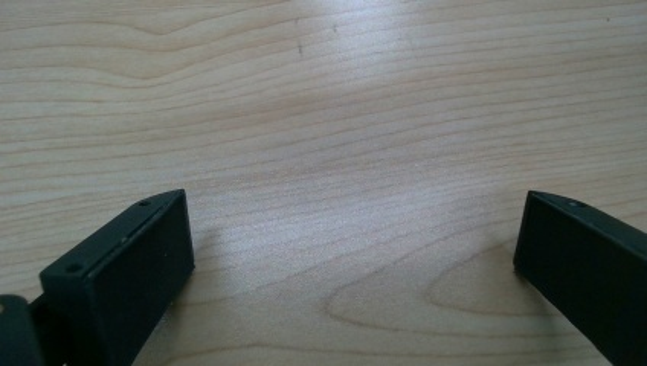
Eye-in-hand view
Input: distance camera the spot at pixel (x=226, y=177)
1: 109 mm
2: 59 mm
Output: 1
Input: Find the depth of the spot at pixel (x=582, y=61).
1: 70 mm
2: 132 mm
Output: 2
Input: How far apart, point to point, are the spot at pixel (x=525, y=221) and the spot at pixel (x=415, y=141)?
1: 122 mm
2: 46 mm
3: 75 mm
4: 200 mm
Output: 2
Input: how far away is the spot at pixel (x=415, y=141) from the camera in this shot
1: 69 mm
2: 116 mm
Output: 2
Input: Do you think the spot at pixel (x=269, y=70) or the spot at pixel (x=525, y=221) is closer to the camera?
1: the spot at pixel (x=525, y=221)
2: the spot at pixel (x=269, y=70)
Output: 1
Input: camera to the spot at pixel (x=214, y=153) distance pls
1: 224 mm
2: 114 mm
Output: 2
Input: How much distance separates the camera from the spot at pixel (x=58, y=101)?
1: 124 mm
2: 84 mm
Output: 1
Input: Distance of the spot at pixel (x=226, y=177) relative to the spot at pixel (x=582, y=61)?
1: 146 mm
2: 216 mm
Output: 1
